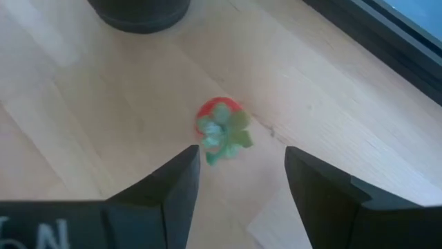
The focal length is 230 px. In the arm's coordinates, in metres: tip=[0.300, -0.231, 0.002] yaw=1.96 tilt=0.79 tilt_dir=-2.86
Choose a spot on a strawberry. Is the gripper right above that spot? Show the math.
Strawberry: at (221, 128)
Where the gripper would land: (237, 167)
Offset right in the picture ≈ -0.009 m
Offset up in the picture ≈ 0.020 m
Picture right, in the arm's axes = (cos(yaw), sin(yaw)) = (cos(1.96), sin(1.96)) = (-0.379, 0.925)
Picture up, in the arm's axes = (-sin(yaw), cos(yaw)) = (-0.925, -0.379)
Move = offset right × picture right + offset up × picture up = -0.009 × (-0.379, 0.925) + 0.020 × (-0.925, -0.379) = (-0.015, -0.016) m
Goal = tip + move = (0.300, -0.231) + (-0.015, -0.016) = (0.285, -0.247) m
Distance to move = √((-0.015)² + (-0.016)²) = 0.022 m
Lined up (within 0.02 m)? 0.022 ≥ 0.02, so no
